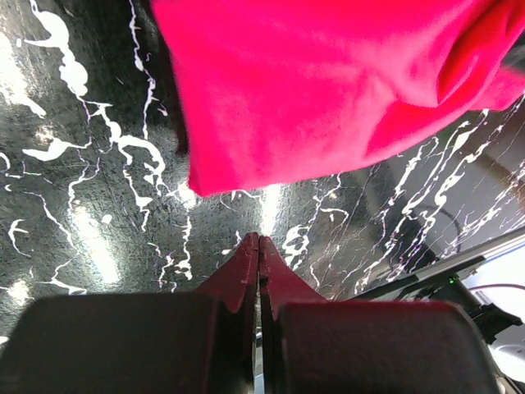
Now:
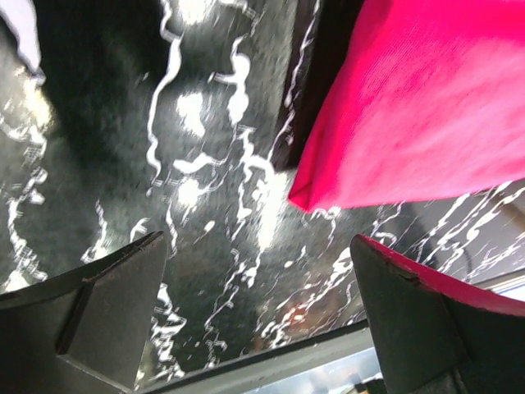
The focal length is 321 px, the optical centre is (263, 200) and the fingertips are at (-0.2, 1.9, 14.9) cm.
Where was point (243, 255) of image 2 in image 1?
[165, 247]
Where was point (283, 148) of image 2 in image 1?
[159, 122]
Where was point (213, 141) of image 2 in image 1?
[63, 122]
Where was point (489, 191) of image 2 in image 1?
[443, 151]
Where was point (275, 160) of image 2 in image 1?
[155, 137]
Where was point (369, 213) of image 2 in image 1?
[303, 188]
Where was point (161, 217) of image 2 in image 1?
[39, 215]
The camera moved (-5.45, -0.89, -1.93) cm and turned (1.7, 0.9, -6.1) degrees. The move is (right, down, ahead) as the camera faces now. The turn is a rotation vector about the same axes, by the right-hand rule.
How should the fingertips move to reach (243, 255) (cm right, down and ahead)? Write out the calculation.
Same point in image 1: (165, 247)
Lens distortion: small
Corrected for the turn = (165, 247) rotated by (-1.7, -0.9, 6.1) degrees = (154, 246)
Parallax in x = 154 - 243 = -89 px
Pixels from centre = 154 - 263 = -109 px
Depth = (focal length * move right - pixels from centre * move ahead) / parallax = (321 * (-5.45) - (-109) * (-1.93)) / (-89) = (-1749.45 - 210.37) / (-89) = -1959.82 / (-89) = 22.0 cm
Right of the camera = (x - centre x) * depth / focal length = (243 - 263) * 22.0 / 321 = -1.4 cm
Down from the camera = (y - centre y) * depth / focal length = (255 - 200) * 22.0 / 321 = 3.8 cm
From the fingertips = (right, down, depth) - fingertips = (-1.4, 3.8, 22.0) - (-0.2, 1.9, 14.9) = (-1.2, 1.9, 7.1) cm
Between the fingers? no
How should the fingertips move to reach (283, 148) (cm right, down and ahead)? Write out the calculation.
Same point in image 1: (159, 122)
Lens distortion: small
Corrected for the turn = (159, 122) rotated by (-1.7, -0.9, 6.1) degrees = (163, 121)
Parallax in x = 163 - 283 = -120 px
Pixels from centre = 163 - 263 = -100 px
Depth = (focal length * move right - pixels from centre * move ahead) / parallax = (321 * (-5.45) - (-100) * (-1.93)) / (-120) = (-1749.45 - 193) / (-120) = -1942.45 / (-120) = 16.2 cm
Right of the camera = (x - centre x) * depth / focal length = (283 - 263) * 16.2 / 321 = 1.0 cm
Down from the camera = (y - centre y) * depth / focal length = (148 - 200) * 16.2 / 321 = -2.6 cm
From the fingertips = (right, down, depth) - fingertips = (1.0, -2.6, 16.2) - (-0.2, 1.9, 14.9) = (1.2, -4.5, 1.3) cm
Between the fingers? no
